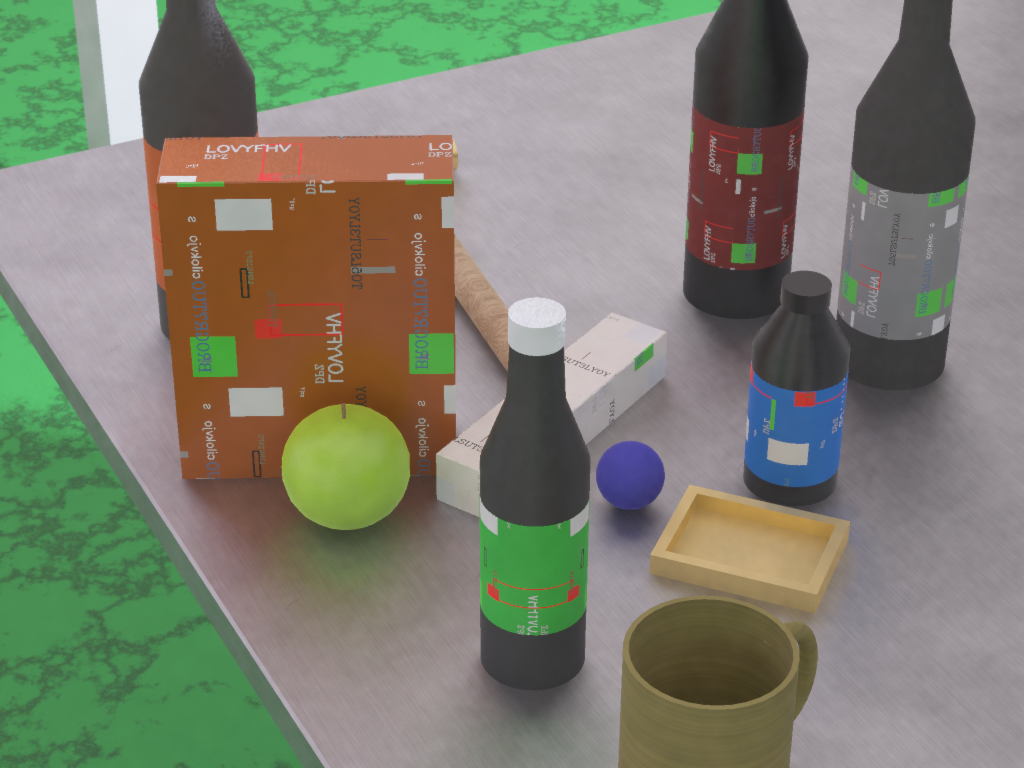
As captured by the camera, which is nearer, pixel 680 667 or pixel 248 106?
pixel 680 667

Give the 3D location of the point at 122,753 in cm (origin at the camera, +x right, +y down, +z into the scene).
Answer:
(-39.5, 37.5, 239.5)

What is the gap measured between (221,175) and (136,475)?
0.737ft

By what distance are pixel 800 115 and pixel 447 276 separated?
0.313m

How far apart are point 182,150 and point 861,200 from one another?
0.438m

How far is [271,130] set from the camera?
1.890 metres

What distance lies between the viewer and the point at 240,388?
4.775 ft

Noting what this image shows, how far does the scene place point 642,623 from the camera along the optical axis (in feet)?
3.979

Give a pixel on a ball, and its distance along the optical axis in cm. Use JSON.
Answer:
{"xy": [630, 475], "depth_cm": 144.1}

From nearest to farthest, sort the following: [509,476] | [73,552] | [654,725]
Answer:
[654,725] → [509,476] → [73,552]

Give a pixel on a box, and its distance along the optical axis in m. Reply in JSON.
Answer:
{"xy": [307, 291], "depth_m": 1.419}

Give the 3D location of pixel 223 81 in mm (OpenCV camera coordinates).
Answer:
(-186, -195, 1520)

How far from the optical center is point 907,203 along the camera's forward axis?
1503 millimetres

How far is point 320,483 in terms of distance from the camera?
1.407 metres

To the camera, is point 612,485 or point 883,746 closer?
point 883,746

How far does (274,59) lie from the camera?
3736 millimetres

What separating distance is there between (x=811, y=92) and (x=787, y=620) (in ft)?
2.272

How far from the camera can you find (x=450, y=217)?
1394mm

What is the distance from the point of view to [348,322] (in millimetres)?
1432
